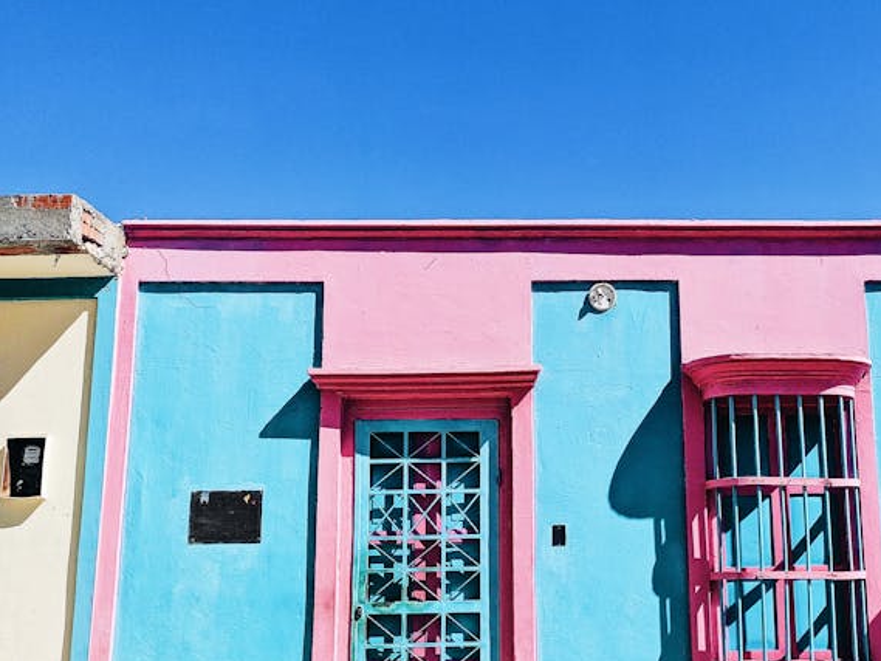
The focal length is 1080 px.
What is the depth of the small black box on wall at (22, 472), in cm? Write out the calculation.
Edges: (26, 437), (23, 500)
Actual size ≈ 38.1 cm
Apparent size = √((26 - 23)² + (500 - 437)²) = 63 px
Distance = focal length · actual size / apparent size = 1080 · 38.1 / 63 = 653.1 cm
